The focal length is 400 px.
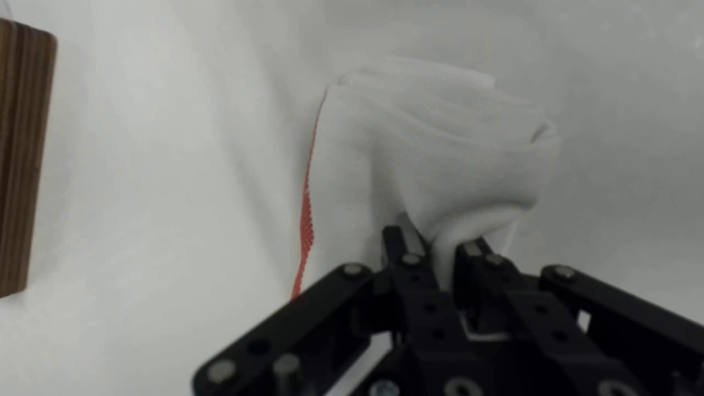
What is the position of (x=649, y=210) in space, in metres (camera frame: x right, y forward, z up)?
(0.126, 0.172, -0.005)

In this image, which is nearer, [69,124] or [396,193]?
[396,193]

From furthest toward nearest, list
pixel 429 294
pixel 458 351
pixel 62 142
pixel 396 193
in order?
pixel 62 142, pixel 396 193, pixel 429 294, pixel 458 351

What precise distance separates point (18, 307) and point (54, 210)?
0.229 feet

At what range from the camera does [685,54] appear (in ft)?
0.532

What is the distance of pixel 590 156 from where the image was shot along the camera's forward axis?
0.569 feet

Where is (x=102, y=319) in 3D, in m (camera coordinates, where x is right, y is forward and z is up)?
(-0.146, 0.236, -0.070)

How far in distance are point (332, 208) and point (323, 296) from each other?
70 millimetres

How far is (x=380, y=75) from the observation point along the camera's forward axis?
0.177m

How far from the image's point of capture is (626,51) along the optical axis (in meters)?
0.166

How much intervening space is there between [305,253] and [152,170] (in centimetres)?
9.8

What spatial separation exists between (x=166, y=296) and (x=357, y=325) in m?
0.151

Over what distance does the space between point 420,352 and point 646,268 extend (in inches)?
5.74

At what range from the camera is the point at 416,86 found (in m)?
0.169

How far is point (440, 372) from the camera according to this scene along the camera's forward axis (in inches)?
2.95

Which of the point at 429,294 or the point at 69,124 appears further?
the point at 69,124

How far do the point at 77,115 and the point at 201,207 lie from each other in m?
0.087

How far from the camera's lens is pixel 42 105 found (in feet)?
0.720

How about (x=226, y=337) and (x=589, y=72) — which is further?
(x=226, y=337)

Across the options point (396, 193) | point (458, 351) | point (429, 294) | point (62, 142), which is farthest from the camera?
point (62, 142)

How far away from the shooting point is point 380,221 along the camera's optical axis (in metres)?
0.166

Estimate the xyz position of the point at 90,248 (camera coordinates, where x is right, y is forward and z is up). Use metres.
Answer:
(-0.150, 0.231, -0.028)

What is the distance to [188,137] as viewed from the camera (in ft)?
0.688
